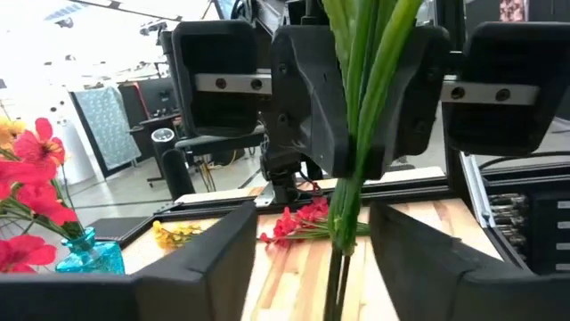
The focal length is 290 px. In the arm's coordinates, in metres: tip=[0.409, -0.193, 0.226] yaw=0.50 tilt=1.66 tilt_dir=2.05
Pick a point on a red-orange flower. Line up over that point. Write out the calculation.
Red-orange flower: at (38, 147)
Spot straight below the gripper: (314, 213)
Gap right in the image ~ -0.157 m
Gap up in the image ~ 0.067 m
Image right, in the arm's axes = (cos(yaw), sin(yaw)) = (cos(0.50), sin(0.50)) = (0.878, 0.479)
Image up, in the arm's axes = (-sin(yaw), cos(yaw)) = (-0.479, 0.878)
Move = gap right * image right + gap up * image up = -0.157 * (0.878, 0.479) + 0.067 * (-0.479, 0.878) = (-0.170, -0.016) m
Target = tip + move = (0.409, -0.193) + (-0.170, -0.016) = (0.239, -0.209) m
Length of the move = sqrt((-0.170)**2 + (-0.016)**2) = 0.171 m
Lined up already (within 0.02 m)? 0.171 >= 0.02, so no
